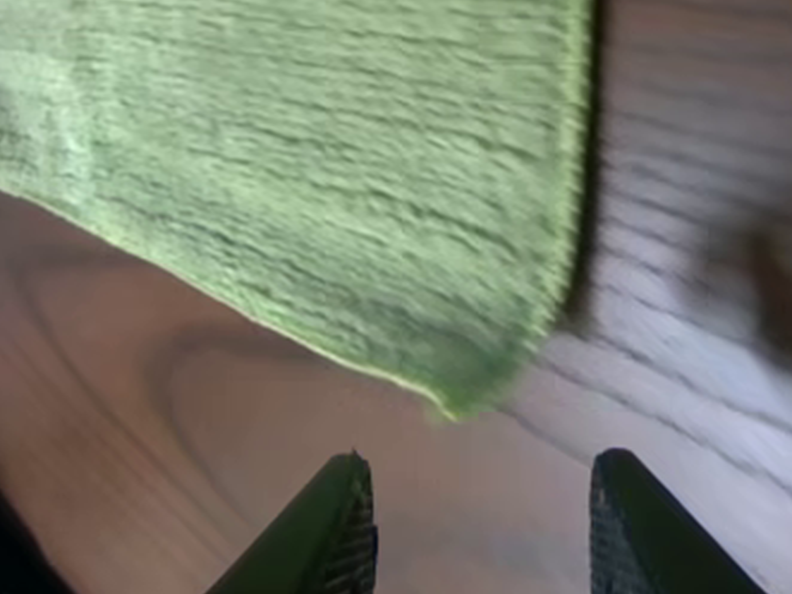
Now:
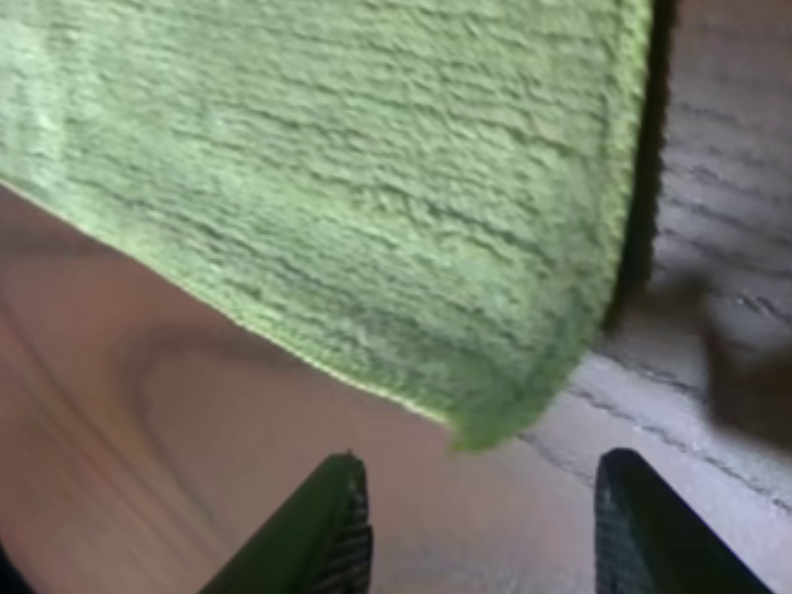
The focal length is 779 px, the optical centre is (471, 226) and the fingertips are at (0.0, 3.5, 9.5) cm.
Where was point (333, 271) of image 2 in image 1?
[333, 269]
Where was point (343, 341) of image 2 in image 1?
[342, 330]
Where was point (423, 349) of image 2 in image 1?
[411, 333]
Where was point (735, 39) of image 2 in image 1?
[657, 55]
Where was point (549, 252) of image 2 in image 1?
[513, 243]
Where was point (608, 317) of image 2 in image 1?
[568, 297]
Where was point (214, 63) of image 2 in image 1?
[222, 87]
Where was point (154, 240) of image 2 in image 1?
[175, 249]
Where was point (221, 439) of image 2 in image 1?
[241, 431]
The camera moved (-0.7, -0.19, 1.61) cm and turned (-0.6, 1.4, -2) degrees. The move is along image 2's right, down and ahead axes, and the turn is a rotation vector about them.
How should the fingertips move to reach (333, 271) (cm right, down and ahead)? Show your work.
Match in image 1: (333, 269)
Lens distortion: small
With the camera's turn undone = (333, 269) rotated by (0.6, -1.4, 2) degrees = (312, 256)
Disparity in x = 312 - 333 = -21 px
Pixels from centre = 312 - 471 = -159 px
Depth = (focal length * move right - pixels from centre * move ahead) / disparity = (779 * (-0.7) - (-159) * 1.61) / (-21) = (-545.3 - (-255.99)) / (-21) = -289.31 / (-21) = 13.8 cm
Right of the camera = (x - centre x) * depth / focal length = (333 - 471) * 13.8 / 779 = -2.4 cm
Down from the camera = (y - centre y) * depth / focal length = (271 - 226) * 13.8 / 779 = 0.8 cm
Offset = (right, down, depth) - fingertips = (-2.4, 0.8, 13.8) - (0.0, 3.5, 9.5) = (-2.4, -2.7, 4.3) cm
Between the fingers? no
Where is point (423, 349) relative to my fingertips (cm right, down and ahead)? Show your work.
Match in image 1: (411, 333)
Lens distortion: small
With the camera's turn undone = (411, 333) rotated by (0.6, -1.4, 2) degrees = (388, 322)
Disparity in x = 388 - 423 = -35 px
Pixels from centre = 388 - 471 = -83 px
Depth = (focal length * move right - pixels from centre * move ahead) / disparity = (779 * (-0.7) - (-83) * 1.61) / (-35) = (-545.3 - (-133.63)) / (-35) = -411.67 / (-35) = 11.8 cm
Right of the camera = (x - centre x) * depth / focal length = (423 - 471) * 11.8 / 779 = -0.7 cm
Down from the camera = (y - centre y) * depth / focal length = (349 - 226) * 11.8 / 779 = 1.9 cm
Offset = (right, down, depth) - fingertips = (-0.7, 1.9, 11.8) - (0.0, 3.5, 9.5) = (-0.7, -1.6, 2.3) cm
Between the fingers? no
